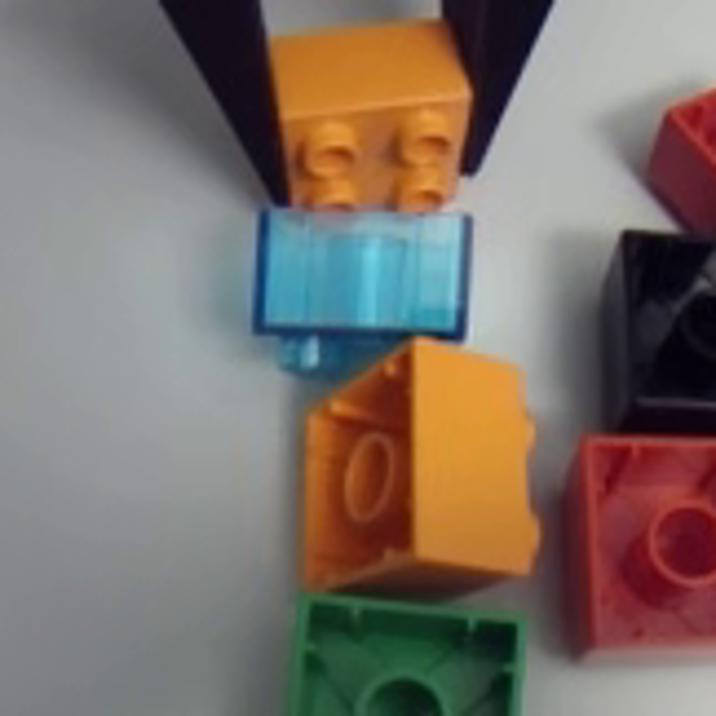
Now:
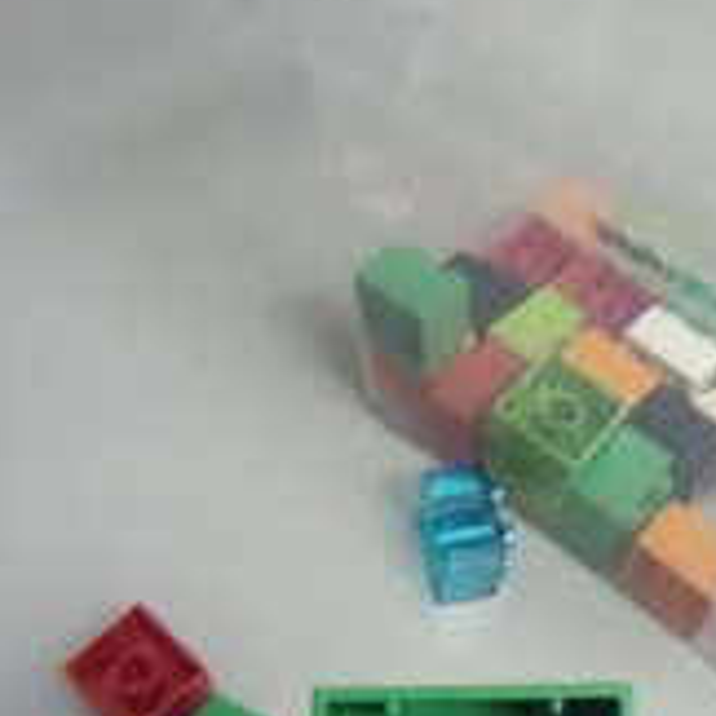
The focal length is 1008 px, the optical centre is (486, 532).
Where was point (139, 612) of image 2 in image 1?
out of view
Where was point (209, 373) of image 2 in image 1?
out of view
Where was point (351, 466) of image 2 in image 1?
out of view
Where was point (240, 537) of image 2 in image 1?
out of view
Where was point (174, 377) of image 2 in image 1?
out of view
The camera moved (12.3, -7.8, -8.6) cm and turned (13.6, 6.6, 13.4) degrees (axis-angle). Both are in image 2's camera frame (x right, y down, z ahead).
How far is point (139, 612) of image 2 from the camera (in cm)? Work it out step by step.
Match in image 1: out of view, so can't triangulate
Depth by eye ≈ 28.5 cm
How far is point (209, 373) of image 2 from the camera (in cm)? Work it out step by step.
Match in image 1: out of view, so can't triangulate
Depth by eye ≈ 36.1 cm
